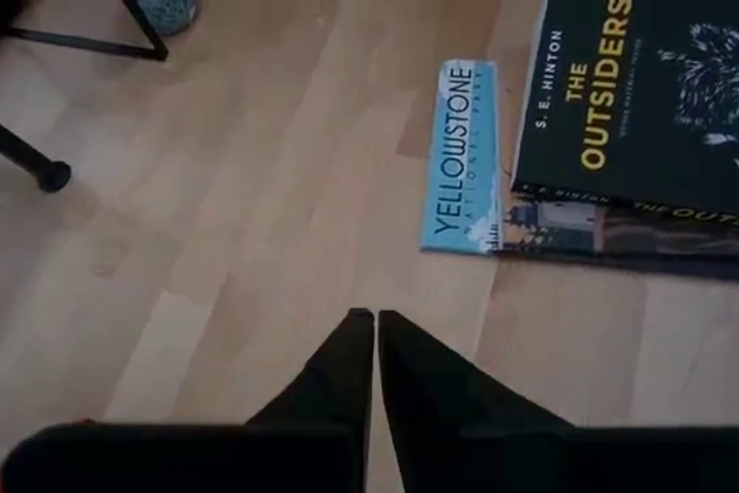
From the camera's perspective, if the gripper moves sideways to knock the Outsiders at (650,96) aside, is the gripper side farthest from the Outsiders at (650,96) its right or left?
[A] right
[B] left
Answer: [B] left
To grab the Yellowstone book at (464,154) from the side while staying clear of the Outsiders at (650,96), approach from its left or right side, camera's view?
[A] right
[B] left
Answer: [B] left
